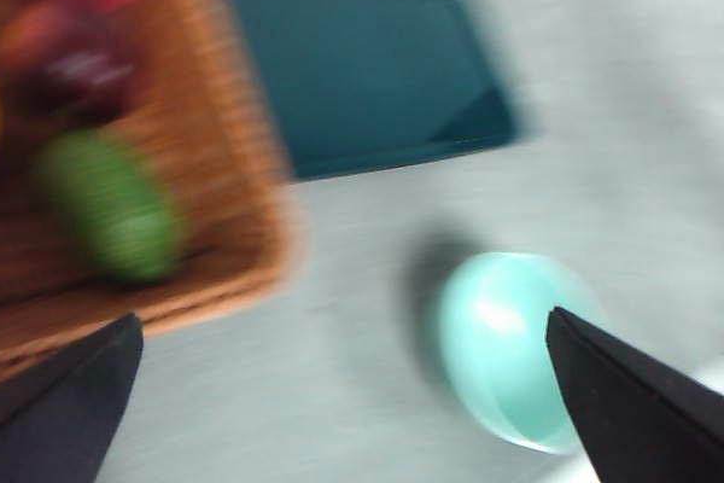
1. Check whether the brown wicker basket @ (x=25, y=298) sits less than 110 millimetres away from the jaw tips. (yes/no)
no
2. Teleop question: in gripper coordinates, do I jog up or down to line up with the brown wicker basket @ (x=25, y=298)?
down
